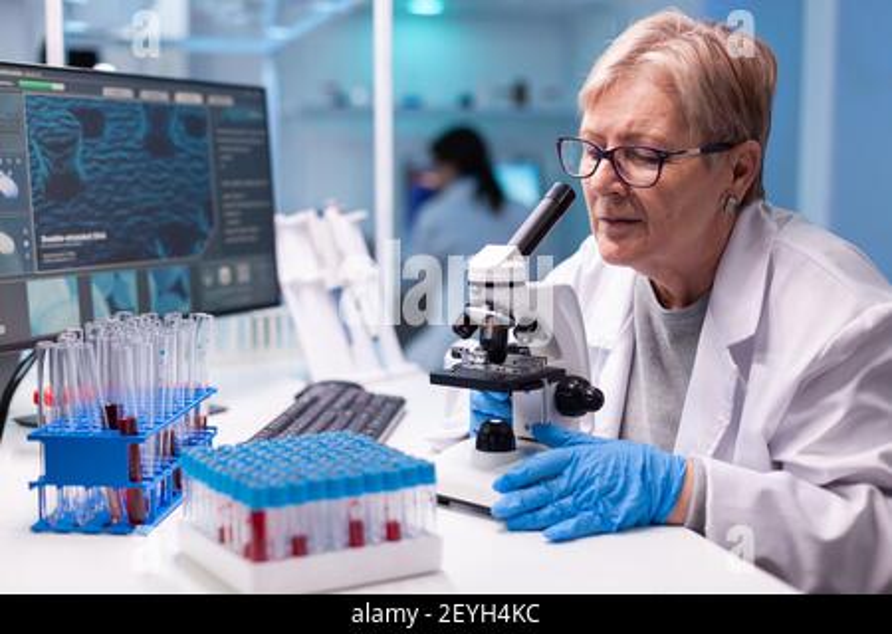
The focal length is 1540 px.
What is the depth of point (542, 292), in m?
1.28
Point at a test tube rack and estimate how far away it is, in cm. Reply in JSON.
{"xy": [310, 514], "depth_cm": 105.8}
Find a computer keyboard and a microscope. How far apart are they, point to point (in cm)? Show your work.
Computer keyboard: at (335, 413), depth ≈ 150.6 cm
Microscope: at (514, 357), depth ≈ 126.1 cm
Offset across the image ≈ 17.5 cm
Depth offset = 150.6 - 126.1 = 24.5 cm
Total distance = √(offset across the image² + depth offset²) = √(17.5² + 24.5²) = 30.1 cm
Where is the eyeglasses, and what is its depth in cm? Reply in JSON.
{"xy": [625, 159], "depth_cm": 135.7}
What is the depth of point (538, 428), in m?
1.28
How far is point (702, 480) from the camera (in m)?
1.22
